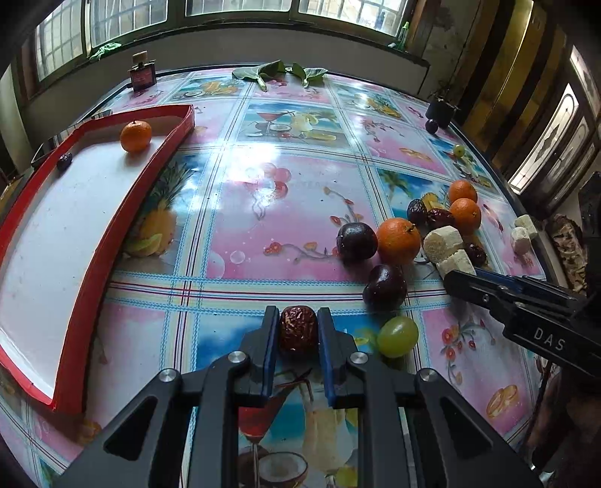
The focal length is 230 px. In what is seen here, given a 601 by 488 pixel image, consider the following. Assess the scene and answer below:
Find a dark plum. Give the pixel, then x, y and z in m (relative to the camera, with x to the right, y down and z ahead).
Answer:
(385,287), at (0.050, 0.019, 0.127)

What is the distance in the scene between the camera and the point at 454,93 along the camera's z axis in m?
0.90

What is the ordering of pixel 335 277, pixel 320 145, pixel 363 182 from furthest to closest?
1. pixel 320 145
2. pixel 363 182
3. pixel 335 277

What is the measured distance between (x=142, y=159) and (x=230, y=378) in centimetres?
22.4

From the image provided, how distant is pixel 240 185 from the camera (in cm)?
17.9

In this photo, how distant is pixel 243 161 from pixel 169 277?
0.405 feet

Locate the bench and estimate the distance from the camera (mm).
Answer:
[263, 211], 168 mm

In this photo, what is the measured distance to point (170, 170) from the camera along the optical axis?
0.18 metres

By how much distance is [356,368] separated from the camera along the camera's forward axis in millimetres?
74

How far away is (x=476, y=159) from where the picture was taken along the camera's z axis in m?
0.33

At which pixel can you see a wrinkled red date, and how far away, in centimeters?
(298, 327), 11.1 centimeters

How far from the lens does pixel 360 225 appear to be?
0.15 m

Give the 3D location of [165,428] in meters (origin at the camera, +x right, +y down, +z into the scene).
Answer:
(-0.037, 0.049, 0.043)

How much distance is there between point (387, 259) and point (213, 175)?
15.4 centimetres

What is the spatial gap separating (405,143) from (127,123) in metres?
0.38

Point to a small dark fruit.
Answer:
(65, 160)

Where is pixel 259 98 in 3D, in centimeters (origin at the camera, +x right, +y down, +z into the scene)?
(-5.8, -23.2, 28.6)

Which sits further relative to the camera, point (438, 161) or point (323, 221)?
point (438, 161)

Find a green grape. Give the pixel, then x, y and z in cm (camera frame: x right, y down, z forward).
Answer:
[396,336], at (5.4, 4.5, 11.3)

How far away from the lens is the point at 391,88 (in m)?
0.44

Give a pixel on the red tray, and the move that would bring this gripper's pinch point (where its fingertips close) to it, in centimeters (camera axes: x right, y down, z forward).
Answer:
(102, 240), offset (-11.8, -4.3, -2.8)

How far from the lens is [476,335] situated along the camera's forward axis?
0.14 metres

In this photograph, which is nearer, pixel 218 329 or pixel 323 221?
pixel 218 329
